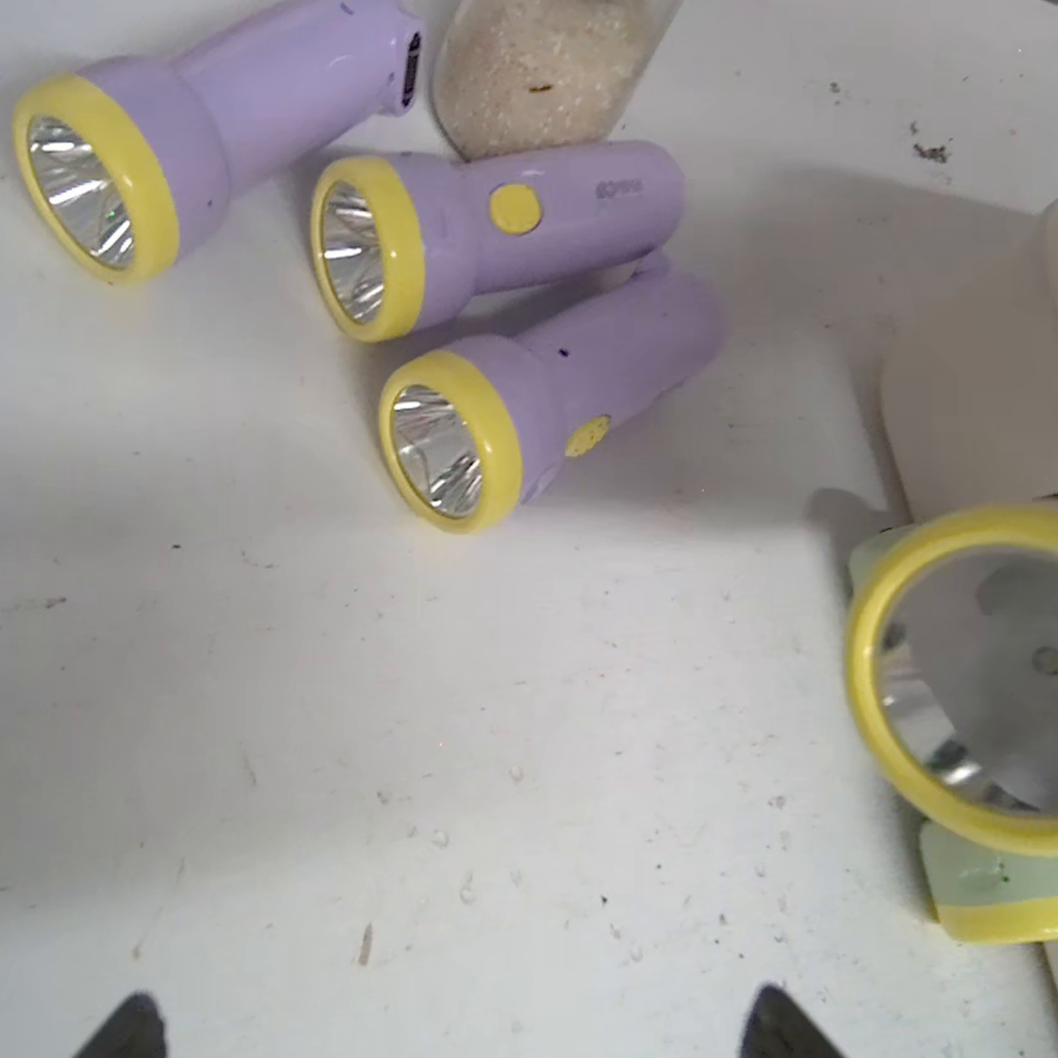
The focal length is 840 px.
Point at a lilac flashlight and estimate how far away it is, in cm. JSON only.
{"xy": [144, 138], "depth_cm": 19.0}
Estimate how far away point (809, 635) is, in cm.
28.6
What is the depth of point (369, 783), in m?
0.211
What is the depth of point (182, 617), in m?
0.205
